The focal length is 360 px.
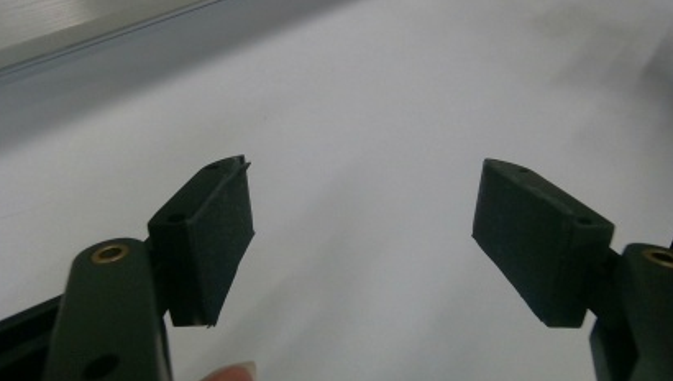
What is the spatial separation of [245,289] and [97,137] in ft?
0.348

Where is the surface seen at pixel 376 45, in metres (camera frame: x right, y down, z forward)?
(0.028, -0.103, 0.251)

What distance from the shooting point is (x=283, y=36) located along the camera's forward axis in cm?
23.7

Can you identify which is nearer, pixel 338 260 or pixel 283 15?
pixel 338 260

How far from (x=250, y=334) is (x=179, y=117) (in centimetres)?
11.7

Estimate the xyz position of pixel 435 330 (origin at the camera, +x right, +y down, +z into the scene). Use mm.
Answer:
(44, 62, 157)

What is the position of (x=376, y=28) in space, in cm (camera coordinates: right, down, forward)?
(3.0, -11.9, 26.1)

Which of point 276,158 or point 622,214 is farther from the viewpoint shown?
point 622,214

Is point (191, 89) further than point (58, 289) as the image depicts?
Yes

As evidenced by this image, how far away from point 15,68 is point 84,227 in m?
0.101

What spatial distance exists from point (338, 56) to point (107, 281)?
0.681ft

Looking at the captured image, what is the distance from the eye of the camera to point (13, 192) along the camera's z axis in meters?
0.152

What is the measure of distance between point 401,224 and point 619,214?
14.5 centimetres

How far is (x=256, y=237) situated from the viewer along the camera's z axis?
0.163 meters

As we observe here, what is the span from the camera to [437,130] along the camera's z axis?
0.725 ft

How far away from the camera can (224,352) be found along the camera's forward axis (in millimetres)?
137

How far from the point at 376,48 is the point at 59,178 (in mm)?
201

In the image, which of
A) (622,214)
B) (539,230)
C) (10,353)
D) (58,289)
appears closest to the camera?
(10,353)

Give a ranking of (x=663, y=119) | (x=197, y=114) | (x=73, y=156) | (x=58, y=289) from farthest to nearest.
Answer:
(x=663, y=119) → (x=197, y=114) → (x=73, y=156) → (x=58, y=289)

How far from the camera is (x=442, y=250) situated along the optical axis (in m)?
0.178

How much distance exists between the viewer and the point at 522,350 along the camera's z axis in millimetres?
160

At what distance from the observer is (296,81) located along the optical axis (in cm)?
21.8

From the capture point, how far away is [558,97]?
0.864ft
